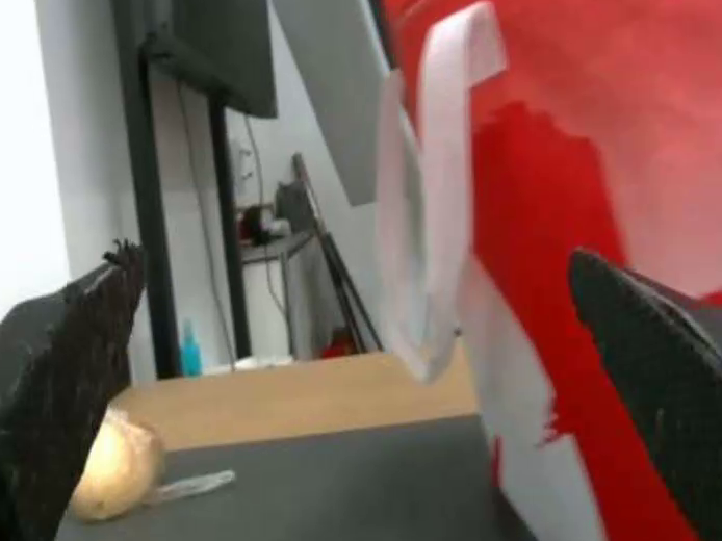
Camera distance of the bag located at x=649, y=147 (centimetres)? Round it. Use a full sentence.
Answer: The depth of the bag located at x=649, y=147 is 18 centimetres.
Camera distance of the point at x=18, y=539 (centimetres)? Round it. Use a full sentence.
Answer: The depth of the point at x=18, y=539 is 7 centimetres.
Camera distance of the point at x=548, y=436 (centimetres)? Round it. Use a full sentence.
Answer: The depth of the point at x=548, y=436 is 24 centimetres.
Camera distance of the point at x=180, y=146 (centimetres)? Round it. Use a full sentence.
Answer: The depth of the point at x=180, y=146 is 117 centimetres.
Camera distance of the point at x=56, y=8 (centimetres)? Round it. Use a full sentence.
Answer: The depth of the point at x=56, y=8 is 82 centimetres.
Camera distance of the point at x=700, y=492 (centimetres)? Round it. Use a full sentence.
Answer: The depth of the point at x=700, y=492 is 9 centimetres.
